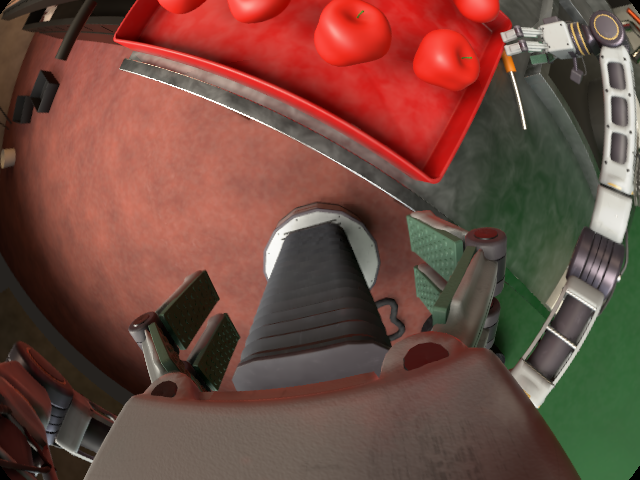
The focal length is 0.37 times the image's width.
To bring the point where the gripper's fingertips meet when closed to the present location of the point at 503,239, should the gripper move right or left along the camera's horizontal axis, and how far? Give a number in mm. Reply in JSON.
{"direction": "right", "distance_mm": 63}

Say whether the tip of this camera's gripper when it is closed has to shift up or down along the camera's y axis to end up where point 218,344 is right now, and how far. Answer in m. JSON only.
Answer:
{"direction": "down", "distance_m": 0.032}

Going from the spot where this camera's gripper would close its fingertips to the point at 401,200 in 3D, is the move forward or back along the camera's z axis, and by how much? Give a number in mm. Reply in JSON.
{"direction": "forward", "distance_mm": 284}

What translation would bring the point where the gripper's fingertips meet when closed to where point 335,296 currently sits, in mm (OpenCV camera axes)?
(37, 98, 377)

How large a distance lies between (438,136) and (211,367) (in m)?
0.473

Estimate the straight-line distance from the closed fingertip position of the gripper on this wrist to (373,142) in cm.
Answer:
26.8

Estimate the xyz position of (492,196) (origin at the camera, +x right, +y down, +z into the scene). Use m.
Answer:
(0.384, -0.097, 0.422)

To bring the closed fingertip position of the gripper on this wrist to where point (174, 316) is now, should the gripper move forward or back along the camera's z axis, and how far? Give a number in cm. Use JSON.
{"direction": "back", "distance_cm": 4.1}

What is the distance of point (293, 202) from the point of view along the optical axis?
131.3 centimetres

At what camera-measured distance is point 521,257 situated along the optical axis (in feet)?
1.551

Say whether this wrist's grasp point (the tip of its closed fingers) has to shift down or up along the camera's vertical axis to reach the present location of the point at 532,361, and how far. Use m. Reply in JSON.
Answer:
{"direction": "down", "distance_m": 0.165}

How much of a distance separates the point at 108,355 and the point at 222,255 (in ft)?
7.885

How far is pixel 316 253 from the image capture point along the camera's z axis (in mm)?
754

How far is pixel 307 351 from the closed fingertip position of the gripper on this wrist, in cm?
26.9

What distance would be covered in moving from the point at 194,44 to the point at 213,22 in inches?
2.36

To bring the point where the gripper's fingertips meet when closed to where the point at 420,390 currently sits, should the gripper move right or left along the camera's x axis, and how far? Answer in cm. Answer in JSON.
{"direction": "right", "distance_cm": 1.8}

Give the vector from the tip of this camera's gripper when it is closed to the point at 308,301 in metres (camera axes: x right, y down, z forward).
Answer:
(-0.022, 0.112, 0.384)

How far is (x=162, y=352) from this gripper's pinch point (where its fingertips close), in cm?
8.5

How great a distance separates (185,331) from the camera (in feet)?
0.292

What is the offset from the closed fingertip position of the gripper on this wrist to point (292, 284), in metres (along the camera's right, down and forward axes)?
(-0.067, 0.090, 0.472)
